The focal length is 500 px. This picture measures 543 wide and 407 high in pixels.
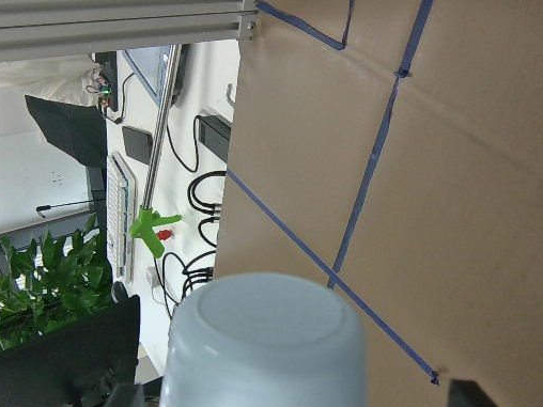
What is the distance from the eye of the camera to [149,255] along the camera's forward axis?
1.335m

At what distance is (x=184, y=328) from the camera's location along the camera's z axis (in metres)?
0.136

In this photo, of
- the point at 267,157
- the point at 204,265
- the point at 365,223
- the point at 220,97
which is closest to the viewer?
the point at 365,223

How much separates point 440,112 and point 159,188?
0.832 m

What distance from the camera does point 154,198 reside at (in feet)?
3.936

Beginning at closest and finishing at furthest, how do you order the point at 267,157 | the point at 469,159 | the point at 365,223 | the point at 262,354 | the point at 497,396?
the point at 262,354 < the point at 469,159 < the point at 497,396 < the point at 365,223 < the point at 267,157

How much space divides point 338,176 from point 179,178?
0.573 metres

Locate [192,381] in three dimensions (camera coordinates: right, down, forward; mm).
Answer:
(-21, 48, 131)

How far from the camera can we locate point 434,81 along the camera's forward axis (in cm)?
41.8

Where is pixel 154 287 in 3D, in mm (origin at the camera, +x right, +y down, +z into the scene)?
(-322, 233, 1356)

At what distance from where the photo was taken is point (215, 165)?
0.895 metres

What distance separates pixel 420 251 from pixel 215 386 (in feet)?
1.251

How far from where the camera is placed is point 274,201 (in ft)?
2.135

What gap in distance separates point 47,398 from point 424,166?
37.85 inches

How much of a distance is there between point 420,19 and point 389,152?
119 mm

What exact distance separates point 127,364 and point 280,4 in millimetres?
916

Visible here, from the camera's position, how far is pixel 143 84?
3.282 feet

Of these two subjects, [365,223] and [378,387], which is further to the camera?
[378,387]

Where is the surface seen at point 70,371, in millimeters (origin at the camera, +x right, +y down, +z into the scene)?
(-422, 352, 1023)

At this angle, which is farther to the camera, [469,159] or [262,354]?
[469,159]

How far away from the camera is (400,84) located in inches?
17.52

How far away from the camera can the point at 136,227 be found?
1029mm
